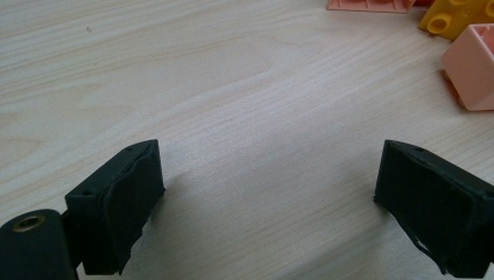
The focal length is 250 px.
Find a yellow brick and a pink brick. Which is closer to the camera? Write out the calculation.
Yellow brick: at (454, 18), depth ≈ 12.8 cm
Pink brick: at (473, 72), depth ≈ 10.8 cm
Comparison: 10.8 < 12.8
Answer: pink brick
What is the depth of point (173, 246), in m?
0.093
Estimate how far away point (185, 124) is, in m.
0.117
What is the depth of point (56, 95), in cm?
12.7
